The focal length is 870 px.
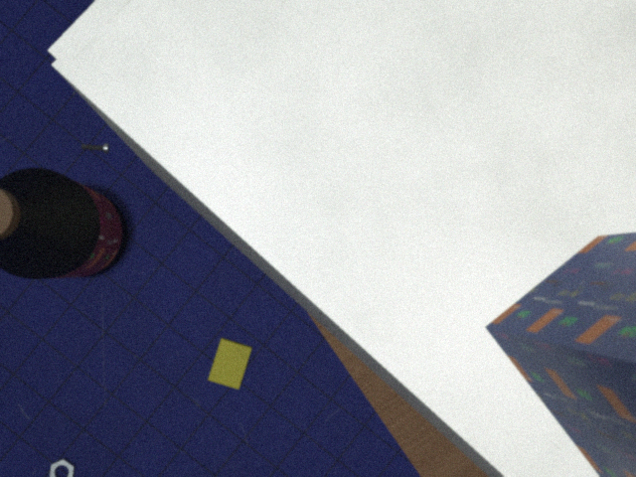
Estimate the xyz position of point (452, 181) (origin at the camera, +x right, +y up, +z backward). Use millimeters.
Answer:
(60, 25, -388)

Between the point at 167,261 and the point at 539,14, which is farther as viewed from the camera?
the point at 167,261

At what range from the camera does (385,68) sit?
15.24 inches

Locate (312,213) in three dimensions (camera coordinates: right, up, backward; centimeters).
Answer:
(-0.2, 1.1, -38.2)

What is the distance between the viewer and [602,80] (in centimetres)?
39.5

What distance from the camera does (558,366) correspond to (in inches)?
12.38

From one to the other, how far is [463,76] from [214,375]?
1.483 ft

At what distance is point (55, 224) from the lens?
55.6 centimetres

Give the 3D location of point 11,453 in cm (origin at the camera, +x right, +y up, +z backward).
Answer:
(-26.9, -18.9, -76.5)

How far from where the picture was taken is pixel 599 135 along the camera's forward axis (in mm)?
394

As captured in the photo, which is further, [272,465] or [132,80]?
[272,465]

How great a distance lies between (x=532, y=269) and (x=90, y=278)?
489 millimetres

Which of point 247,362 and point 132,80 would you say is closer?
point 132,80

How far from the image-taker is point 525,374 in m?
0.378

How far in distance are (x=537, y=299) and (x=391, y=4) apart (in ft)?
0.475

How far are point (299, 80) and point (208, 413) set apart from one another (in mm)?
466

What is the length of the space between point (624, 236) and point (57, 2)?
594 millimetres

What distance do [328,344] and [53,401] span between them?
249mm

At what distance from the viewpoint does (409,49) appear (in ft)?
1.274

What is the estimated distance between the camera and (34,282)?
772 mm

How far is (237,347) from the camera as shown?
770 mm
